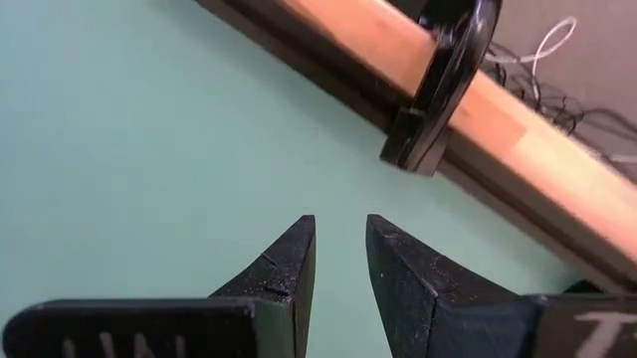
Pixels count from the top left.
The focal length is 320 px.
What distance is the spot at pixel (356,63) from the camera at?
A) 8 cm
B) 14 cm
C) 2 cm
D) 4 cm
=> B) 14 cm
Which is nearer to the camera, would you say: the spot at pixel (268,43) or the spot at pixel (205,113)?
A) the spot at pixel (268,43)
B) the spot at pixel (205,113)
=> A) the spot at pixel (268,43)
Camera-to-spot at pixel (575,304) range?
A) 9 cm
B) 4 cm
C) 6 cm
=> B) 4 cm
